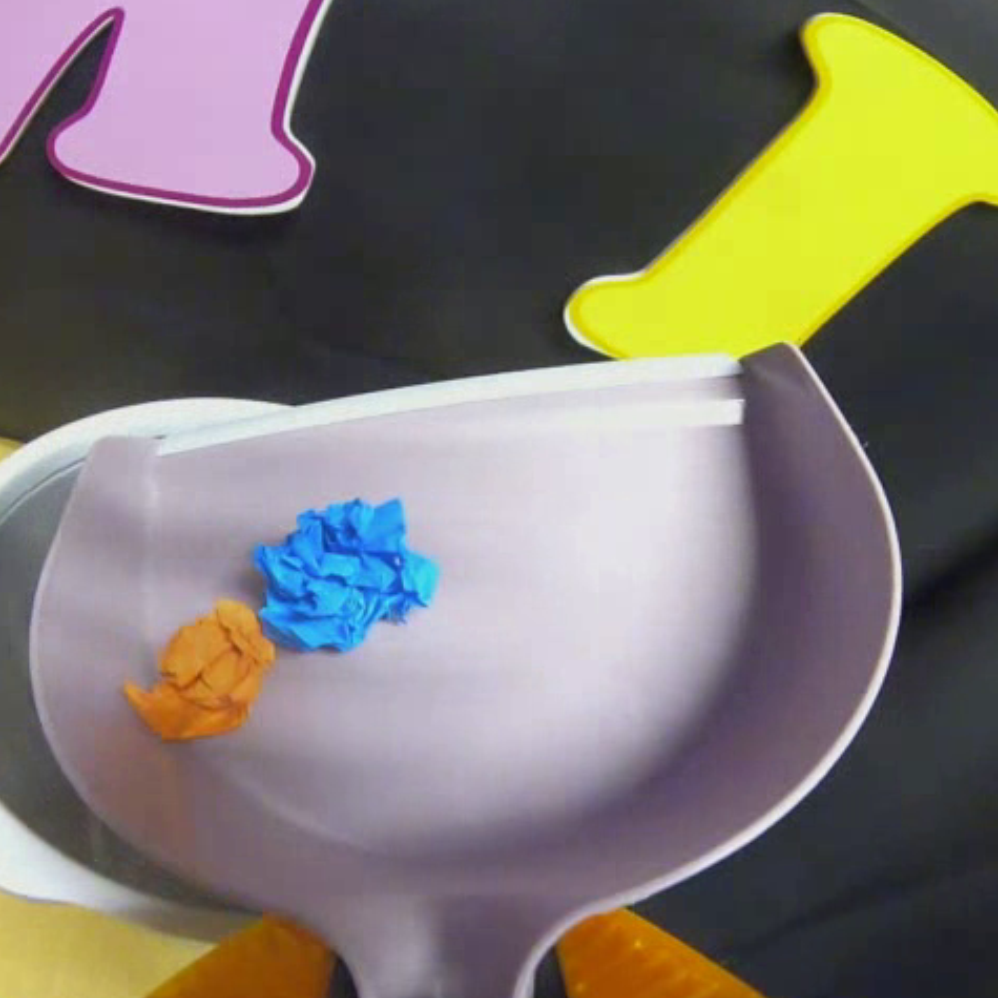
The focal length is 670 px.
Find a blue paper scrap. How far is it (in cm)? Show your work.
Position in the image: (343, 572)
Edge pixels: (259, 614), (407, 540)
Size in pixels = √((407 - 259)² + (614 - 540)²) = 165 px
Real size ≈ 4.5 cm
Depth = focal length × real size / size in pixels = 670 × 4.5 / 165 = 18.3 cm
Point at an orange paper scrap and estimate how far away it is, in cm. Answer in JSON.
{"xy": [204, 673], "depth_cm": 16.9}
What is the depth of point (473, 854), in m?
0.14
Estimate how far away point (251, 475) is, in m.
0.19
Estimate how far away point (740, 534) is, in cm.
16.0
